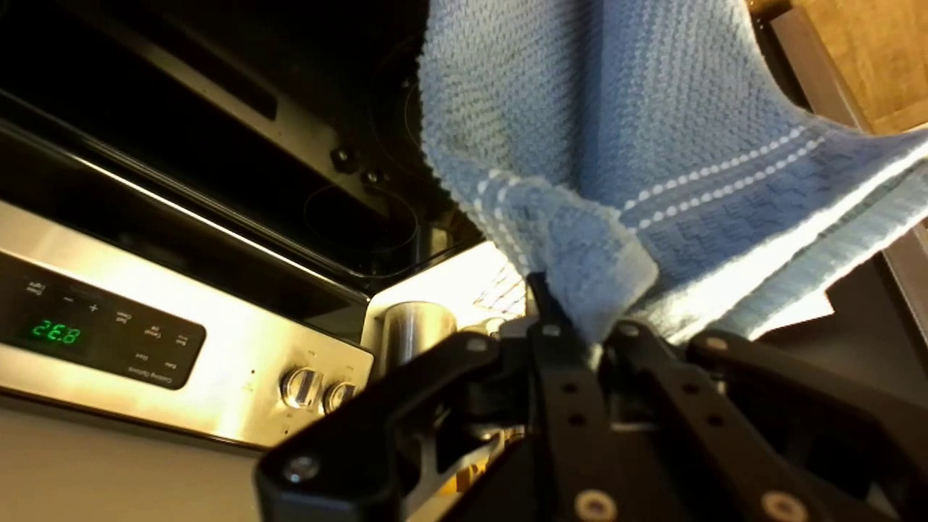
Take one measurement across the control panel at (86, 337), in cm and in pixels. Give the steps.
Actual size ≈ 7.5 cm
Edges: (77, 364), (104, 290)
Size in the image = sqrt((104 - 77)^2 + (364 - 290)^2) = 79 px
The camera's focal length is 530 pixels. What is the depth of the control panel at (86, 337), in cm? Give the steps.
Depth = focal length * actual size / size in the image = 530 * 7.5 / 79 = 50.3 cm
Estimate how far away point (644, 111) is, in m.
0.169
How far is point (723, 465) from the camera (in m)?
0.078
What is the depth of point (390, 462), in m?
0.089
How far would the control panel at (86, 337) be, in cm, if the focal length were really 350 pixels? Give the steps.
Depth = focal length * actual size / size in the image = 350 * 7.5 / 79 = 33.2 cm
